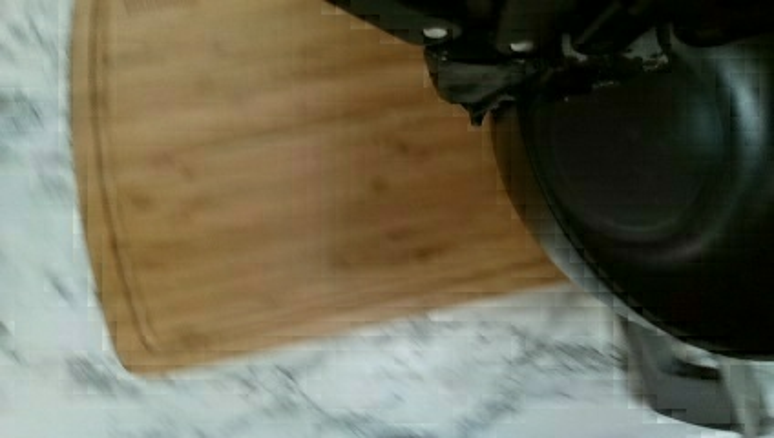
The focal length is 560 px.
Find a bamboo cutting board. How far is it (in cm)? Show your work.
Pixel: (300, 216)
Edge pixels: (81, 195), (457, 111)
Size in the image = √((457 − 81)² + (195 − 111)²) = 385 px
Physical size ≈ 24.5 cm
Distance from the camera = focal length × physical size ÷ size in the image = 560 × 24.5 ÷ 385 = 35.6 cm
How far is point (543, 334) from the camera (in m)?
0.355
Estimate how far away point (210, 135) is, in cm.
36.3
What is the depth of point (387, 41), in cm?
38.2
